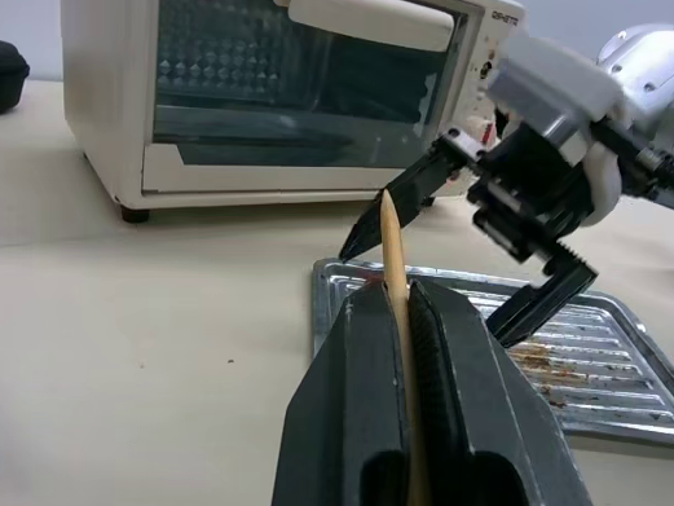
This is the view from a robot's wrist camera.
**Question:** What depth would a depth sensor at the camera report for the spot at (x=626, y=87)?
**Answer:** 25.6 centimetres

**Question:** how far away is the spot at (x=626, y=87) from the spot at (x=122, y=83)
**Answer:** 29.5 centimetres

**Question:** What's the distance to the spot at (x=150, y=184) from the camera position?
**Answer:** 36.1 centimetres

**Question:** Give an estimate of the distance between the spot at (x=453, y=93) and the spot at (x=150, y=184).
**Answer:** 26.3 centimetres

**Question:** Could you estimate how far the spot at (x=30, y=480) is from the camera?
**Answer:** 19.5 centimetres

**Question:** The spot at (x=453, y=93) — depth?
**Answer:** 44.7 centimetres

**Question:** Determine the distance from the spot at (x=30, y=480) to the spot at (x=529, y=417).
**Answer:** 20.5 centimetres

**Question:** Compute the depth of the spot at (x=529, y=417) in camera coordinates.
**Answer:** 6.3 centimetres

